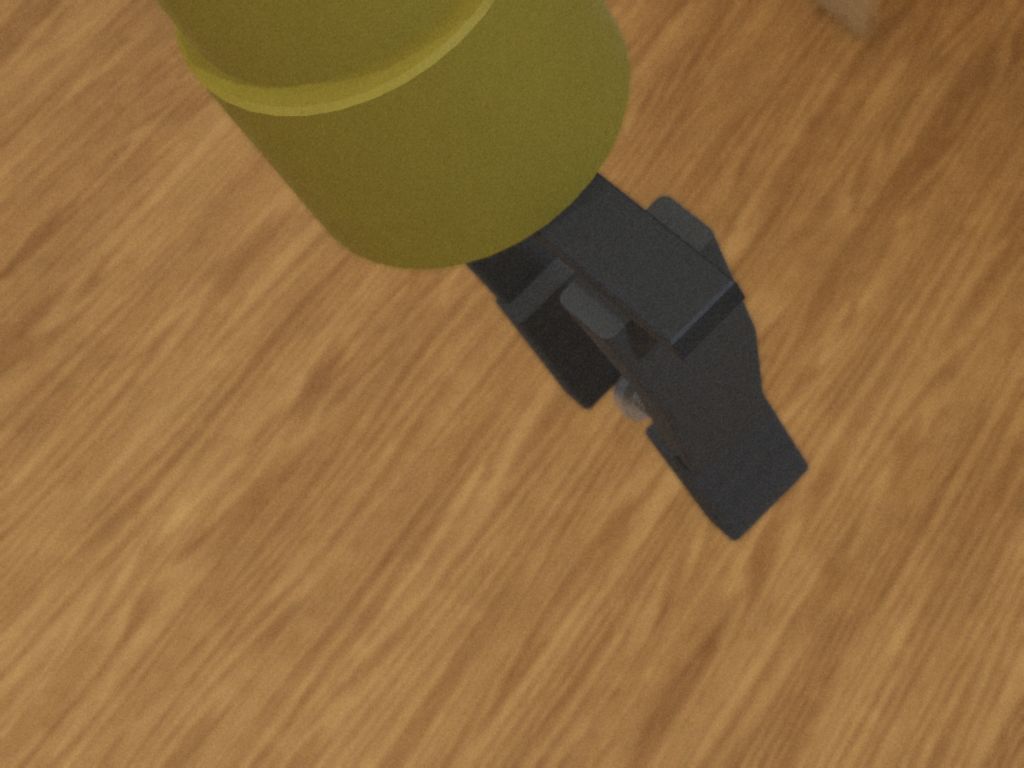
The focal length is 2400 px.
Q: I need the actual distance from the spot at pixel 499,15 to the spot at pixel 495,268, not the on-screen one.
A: About 127 mm.
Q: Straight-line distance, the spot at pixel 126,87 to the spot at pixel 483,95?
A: About 1689 mm.
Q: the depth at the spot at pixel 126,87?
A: About 2007 mm.
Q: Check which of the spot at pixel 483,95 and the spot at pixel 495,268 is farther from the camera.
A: The spot at pixel 495,268.
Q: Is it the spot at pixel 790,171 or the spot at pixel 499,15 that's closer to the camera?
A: The spot at pixel 499,15.
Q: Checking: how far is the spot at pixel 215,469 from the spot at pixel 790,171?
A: About 541 mm.
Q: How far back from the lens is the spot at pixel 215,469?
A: About 1714 mm.
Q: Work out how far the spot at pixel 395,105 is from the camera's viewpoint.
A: About 355 mm.
